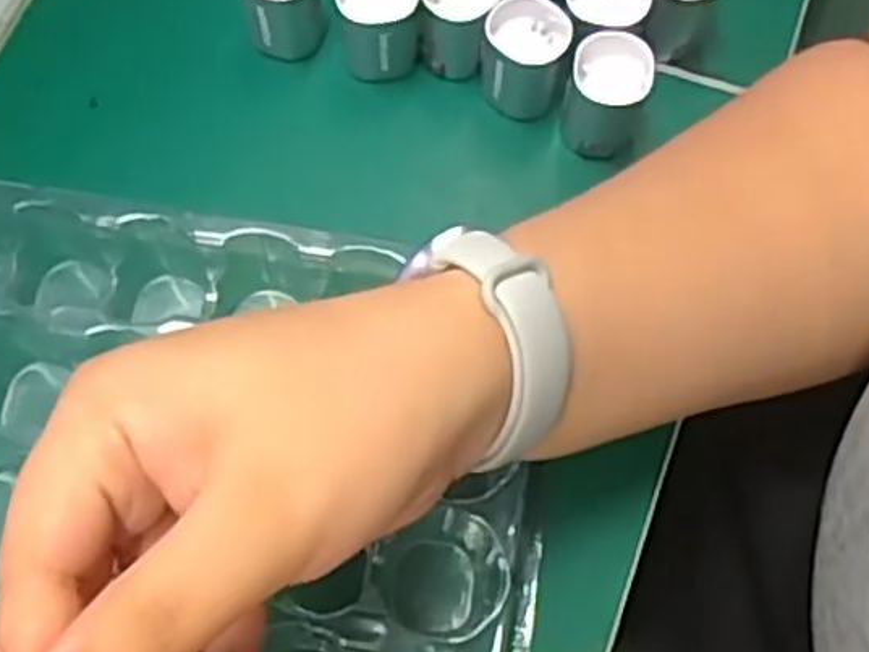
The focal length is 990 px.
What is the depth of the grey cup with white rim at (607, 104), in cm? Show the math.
Edge pixels: (622, 32), (593, 161)
Actual size ≈ 4.9 cm
Size in the image = √((622 - 593)² + (161 - 32)²) = 132 px
Distance from the camera = focal length · actual size / size in the image = 990 · 4.9 / 132 = 36.8 cm
